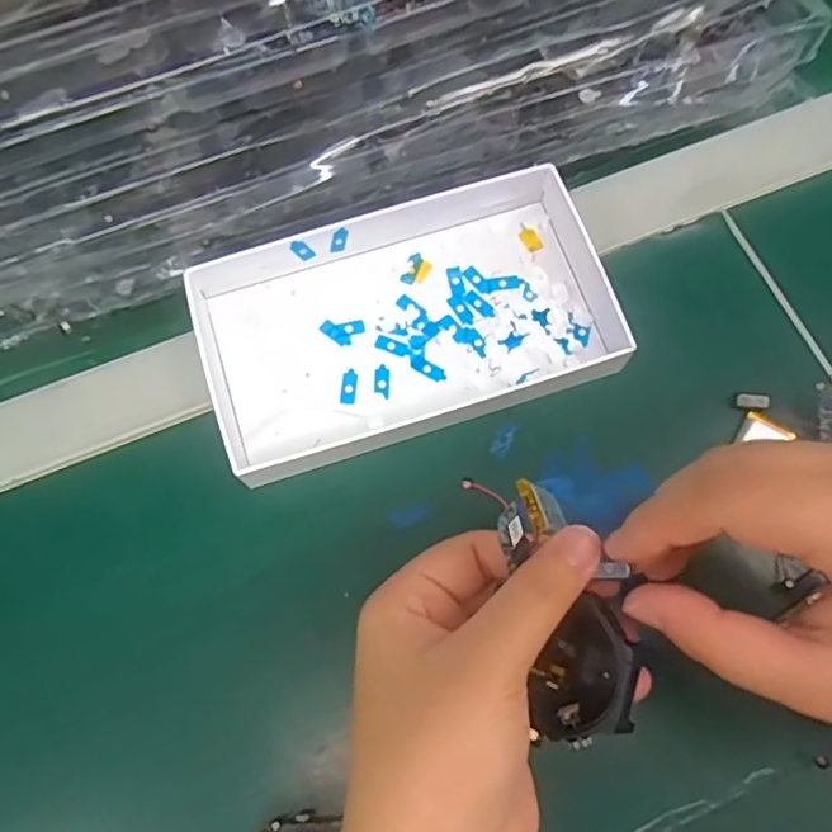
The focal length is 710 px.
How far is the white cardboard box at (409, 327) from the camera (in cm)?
31.8
